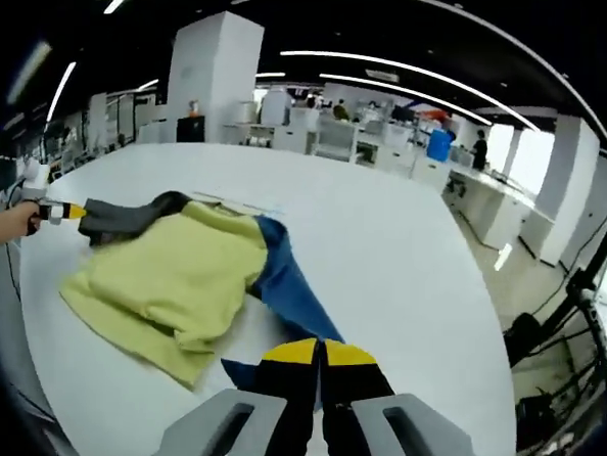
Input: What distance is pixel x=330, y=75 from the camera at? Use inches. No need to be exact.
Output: 214 in
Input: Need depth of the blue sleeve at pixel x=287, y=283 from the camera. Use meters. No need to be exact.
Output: 0.28 m
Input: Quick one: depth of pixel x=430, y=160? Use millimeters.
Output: 1855 mm
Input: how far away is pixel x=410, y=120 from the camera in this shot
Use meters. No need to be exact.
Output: 5.00 m
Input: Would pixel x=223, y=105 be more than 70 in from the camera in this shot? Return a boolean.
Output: true
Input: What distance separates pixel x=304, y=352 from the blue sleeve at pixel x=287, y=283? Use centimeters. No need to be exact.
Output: 19 cm
